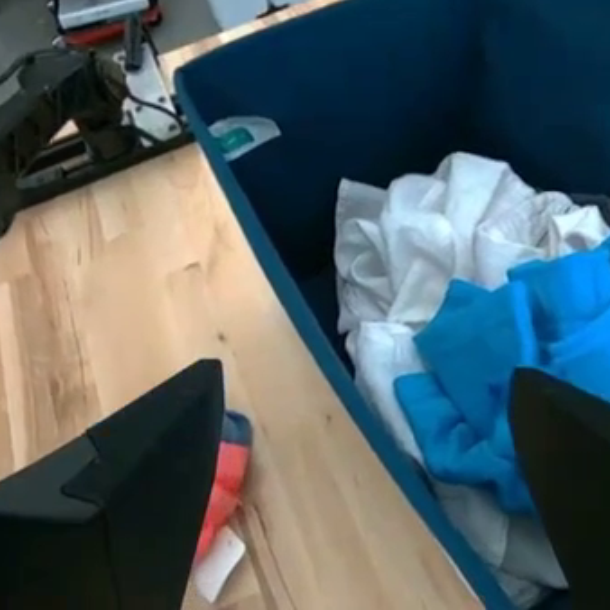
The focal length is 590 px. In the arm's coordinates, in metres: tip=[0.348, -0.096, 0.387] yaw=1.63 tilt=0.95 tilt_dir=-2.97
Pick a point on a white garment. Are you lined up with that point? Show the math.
White garment: at (457, 248)
Spot straight below the gripper: (413, 599)
Error right in the image ≈ 0.051 m
Error up in the image ≈ 0.204 m
Image right, in the arm's axes = (cos(yaw), sin(yaw)) = (cos(1.63), sin(1.63)) = (-0.059, 0.998)
Image up, in the arm's axes = (-sin(yaw), cos(yaw)) = (-0.998, -0.059)
Move = error right × image right + error up × image up = 0.051 × (-0.059, 0.998) + 0.204 × (-0.998, -0.059) = (-0.207, 0.039) m
Target = tip + move = (0.348, -0.096) + (-0.207, 0.039) = (0.141, -0.057) m
Length of the move = √((-0.207)² + 0.039²) = 0.211 m
Lined up (within 0.02 m)? 0.211 ≥ 0.02, so no
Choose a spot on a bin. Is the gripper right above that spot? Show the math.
Bin: at (603, 85)
Spot straight below the gripper: (413, 599)
Error right in the image ≈ 0.162 m
Error up in the image ≈ 0.298 m
Image right, in the arm's axes = (cos(yaw), sin(yaw)) = (cos(1.63), sin(1.63)) = (-0.059, 0.998)
Image up, in the arm's axes = (-sin(yaw), cos(yaw)) = (-0.998, -0.059)
Move = error right × image right + error up × image up = 0.162 × (-0.059, 0.998) + 0.298 × (-0.998, -0.059) = (-0.307, 0.144) m
Target = tip + move = (0.348, -0.096) + (-0.307, 0.144) = (0.041, 0.048) m
Length of the move = √((-0.307)² + 0.144²) = 0.339 m
Lined up (within 0.02 m)? 0.339 ≥ 0.02, so no
